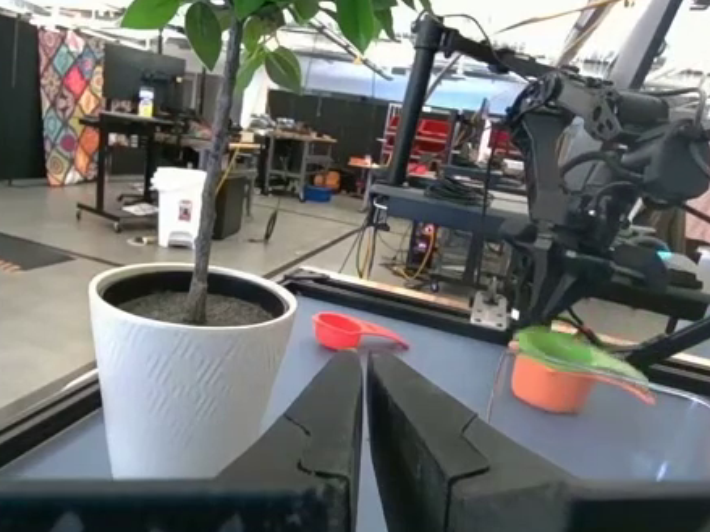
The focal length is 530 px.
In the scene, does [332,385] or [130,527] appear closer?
[130,527]

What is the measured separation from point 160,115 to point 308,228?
1816 millimetres

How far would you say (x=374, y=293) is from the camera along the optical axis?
2.796ft

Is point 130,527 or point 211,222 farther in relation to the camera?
point 211,222

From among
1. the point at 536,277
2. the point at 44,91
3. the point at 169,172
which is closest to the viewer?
the point at 536,277

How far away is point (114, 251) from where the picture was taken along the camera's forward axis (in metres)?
3.74

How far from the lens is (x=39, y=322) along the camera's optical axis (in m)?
2.43

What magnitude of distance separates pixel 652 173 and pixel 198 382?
0.47 meters

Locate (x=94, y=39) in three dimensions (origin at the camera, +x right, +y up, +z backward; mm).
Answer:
(-2692, 2339, -5253)

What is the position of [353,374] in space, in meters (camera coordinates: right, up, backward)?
(0.000, -0.019, -0.092)

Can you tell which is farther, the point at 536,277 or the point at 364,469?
the point at 536,277

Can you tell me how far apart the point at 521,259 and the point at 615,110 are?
212 millimetres

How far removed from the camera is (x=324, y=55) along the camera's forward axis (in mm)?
5662

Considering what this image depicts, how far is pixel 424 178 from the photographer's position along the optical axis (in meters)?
1.33

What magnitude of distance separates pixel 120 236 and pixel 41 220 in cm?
71.1

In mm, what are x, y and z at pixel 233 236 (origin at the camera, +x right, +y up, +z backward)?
(-1127, 267, -4786)

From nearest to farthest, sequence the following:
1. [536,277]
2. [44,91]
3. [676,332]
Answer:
[536,277]
[676,332]
[44,91]

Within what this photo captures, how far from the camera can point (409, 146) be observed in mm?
1277

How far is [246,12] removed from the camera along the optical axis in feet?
0.80

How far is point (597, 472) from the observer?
18.13 inches

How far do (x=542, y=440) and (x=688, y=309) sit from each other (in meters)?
0.71

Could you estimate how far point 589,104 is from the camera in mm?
659

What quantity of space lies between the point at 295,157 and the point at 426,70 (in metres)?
5.07
